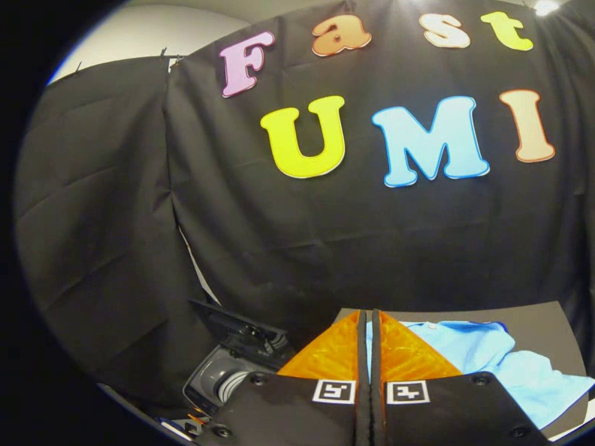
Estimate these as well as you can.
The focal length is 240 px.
camera-to-booth wall @ (414,239) distance (centimetres): 76.7
real distance the booth wall @ (414,239) to the spot at pixel (469,308) (centimetres): 44.4
straight-line distance the spot at pixel (176,206) to the spot at pixel (296,169) (centimetres): 58.2
the spot at pixel (230,62) distance from viewpoint (centimetres): 79.7
the spot at pixel (230,62) to the spot at pixel (275,71) straight line (centimetres): 25.1
camera-to-spot at pixel (275,71) distance (centimetres): 77.5
